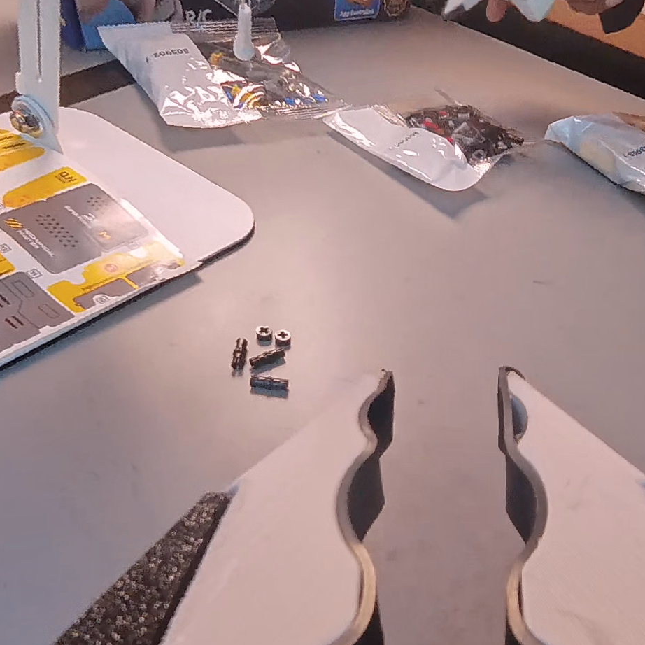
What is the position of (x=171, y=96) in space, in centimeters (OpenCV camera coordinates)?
(-8.2, -13.1, 41.9)

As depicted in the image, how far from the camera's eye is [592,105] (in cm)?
54.1

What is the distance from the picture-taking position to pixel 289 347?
28.3cm

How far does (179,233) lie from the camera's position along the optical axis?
340mm

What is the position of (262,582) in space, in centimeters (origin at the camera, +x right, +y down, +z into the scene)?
(-0.8, 3.6, 7.7)

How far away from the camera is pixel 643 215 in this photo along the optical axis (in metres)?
0.40

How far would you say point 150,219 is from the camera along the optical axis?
347 mm

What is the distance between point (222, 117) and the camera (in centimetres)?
41.8

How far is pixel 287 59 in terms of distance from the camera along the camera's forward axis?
0.51 m

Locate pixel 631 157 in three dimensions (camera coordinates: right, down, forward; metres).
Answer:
(0.233, -0.122, 0.412)

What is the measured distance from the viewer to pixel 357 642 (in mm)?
65

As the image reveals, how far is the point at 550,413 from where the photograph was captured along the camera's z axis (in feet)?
0.35
